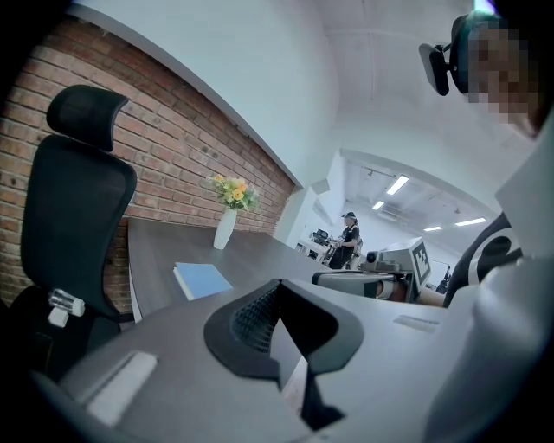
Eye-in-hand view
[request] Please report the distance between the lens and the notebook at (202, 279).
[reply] 332 mm
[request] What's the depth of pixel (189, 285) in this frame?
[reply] 290 mm
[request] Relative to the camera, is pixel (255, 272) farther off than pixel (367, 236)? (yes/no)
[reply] no
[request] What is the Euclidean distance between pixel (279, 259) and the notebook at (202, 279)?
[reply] 560 mm
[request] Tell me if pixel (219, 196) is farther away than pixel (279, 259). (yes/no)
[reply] no
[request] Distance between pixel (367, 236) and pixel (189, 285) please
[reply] 5931 mm
